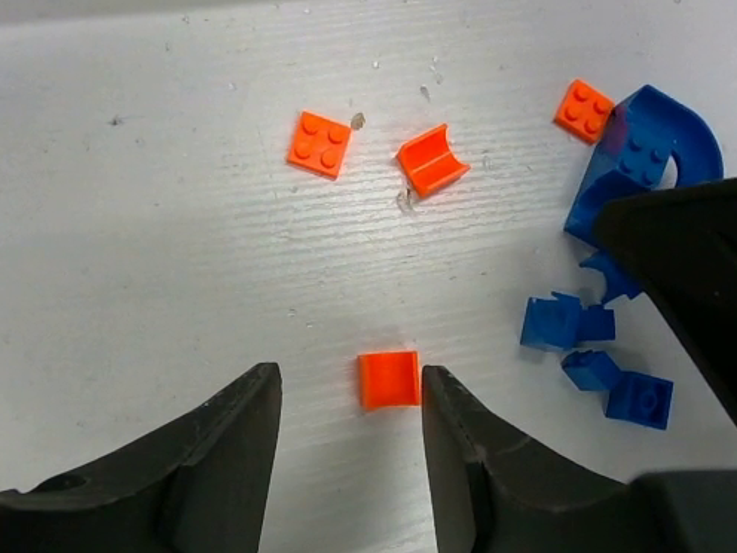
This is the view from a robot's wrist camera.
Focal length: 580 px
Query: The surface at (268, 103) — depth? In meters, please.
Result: 0.179m
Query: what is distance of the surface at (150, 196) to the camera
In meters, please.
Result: 0.168m
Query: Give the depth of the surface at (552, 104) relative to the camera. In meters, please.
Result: 0.196m
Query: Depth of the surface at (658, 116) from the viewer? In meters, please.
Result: 0.185m
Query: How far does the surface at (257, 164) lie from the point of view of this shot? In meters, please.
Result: 0.175m
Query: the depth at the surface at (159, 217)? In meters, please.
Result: 0.168m
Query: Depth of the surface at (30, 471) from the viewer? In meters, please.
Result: 0.152m
